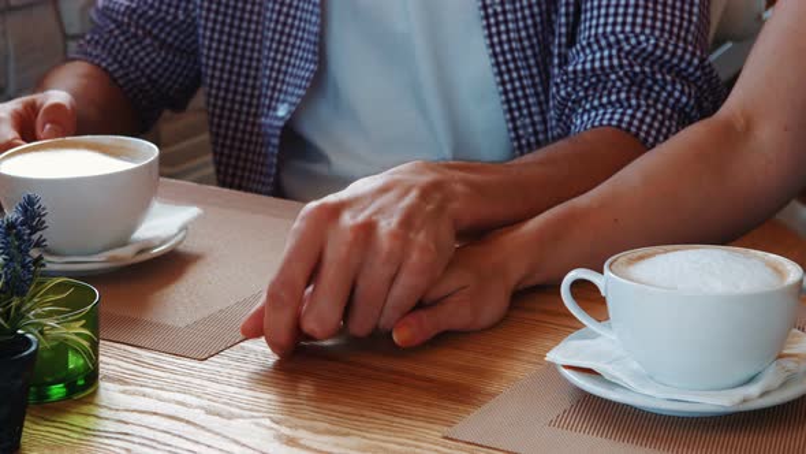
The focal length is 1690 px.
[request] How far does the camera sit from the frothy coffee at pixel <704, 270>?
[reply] 1.07 m
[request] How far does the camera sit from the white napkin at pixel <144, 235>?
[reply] 1.37 m
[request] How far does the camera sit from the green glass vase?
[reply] 1.12 m
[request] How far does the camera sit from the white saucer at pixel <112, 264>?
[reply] 1.32 m
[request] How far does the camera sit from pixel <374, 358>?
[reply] 1.18 m
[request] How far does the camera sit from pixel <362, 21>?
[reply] 1.80 m
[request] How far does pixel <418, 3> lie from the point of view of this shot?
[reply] 1.77 m
